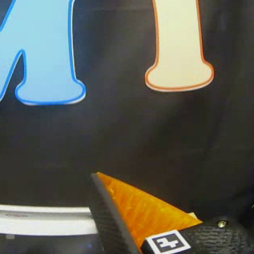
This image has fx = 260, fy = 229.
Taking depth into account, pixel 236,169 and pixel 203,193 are eleven centimetres apart.
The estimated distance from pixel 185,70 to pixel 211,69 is seven centimetres.
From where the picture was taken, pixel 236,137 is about sixty-four centimetres away.
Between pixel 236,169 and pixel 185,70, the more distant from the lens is pixel 236,169.
